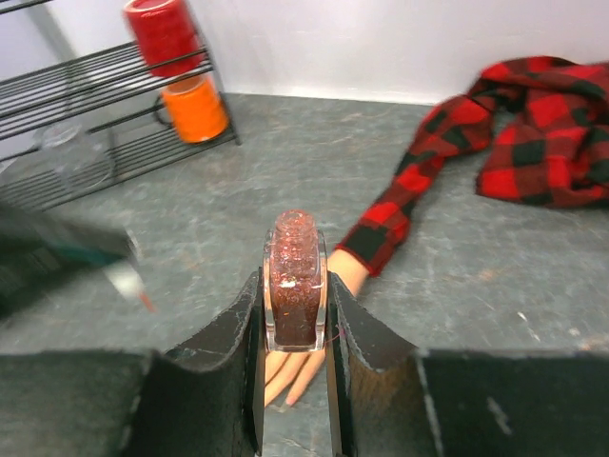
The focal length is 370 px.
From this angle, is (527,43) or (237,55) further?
(237,55)

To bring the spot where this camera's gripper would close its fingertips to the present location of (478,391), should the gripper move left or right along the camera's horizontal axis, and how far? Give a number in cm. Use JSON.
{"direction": "right", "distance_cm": 1.8}

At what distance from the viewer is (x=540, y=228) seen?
450 mm

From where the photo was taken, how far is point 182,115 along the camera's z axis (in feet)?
1.956

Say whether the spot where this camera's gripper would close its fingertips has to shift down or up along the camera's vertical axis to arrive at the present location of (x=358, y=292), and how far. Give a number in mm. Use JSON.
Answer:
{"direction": "down", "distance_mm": 52}

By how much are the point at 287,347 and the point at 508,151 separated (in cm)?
45.9

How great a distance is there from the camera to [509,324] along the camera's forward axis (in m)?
0.382

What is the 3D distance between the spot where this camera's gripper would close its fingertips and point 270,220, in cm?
37.2

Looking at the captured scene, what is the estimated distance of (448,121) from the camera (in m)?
0.516

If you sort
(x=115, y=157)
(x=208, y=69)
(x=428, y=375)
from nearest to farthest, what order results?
(x=428, y=375), (x=208, y=69), (x=115, y=157)

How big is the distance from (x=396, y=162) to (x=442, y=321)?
25.8cm

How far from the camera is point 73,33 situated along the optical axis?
2.607ft

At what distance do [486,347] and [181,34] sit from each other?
533 mm

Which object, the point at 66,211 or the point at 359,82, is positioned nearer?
the point at 66,211

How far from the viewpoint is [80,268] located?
0.213 m

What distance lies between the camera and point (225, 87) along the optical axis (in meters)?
0.769

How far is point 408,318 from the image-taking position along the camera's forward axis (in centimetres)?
40.0

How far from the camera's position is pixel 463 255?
1.446 feet

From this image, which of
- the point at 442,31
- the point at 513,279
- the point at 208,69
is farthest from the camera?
the point at 442,31

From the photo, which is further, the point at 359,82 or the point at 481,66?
the point at 359,82

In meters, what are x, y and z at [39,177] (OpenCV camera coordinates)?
(-0.463, -0.091, 0.647)

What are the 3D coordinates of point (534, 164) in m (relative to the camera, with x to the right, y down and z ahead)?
(0.281, -0.079, 0.447)

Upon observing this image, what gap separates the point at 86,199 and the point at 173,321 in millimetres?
300

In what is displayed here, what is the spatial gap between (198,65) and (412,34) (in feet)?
1.124

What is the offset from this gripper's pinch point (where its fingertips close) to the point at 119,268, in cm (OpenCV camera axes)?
(-11.0, 0.3, 7.6)

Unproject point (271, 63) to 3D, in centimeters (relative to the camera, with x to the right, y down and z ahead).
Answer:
(-6.0, -31.8, 70.9)

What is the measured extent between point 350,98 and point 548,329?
1.617 ft
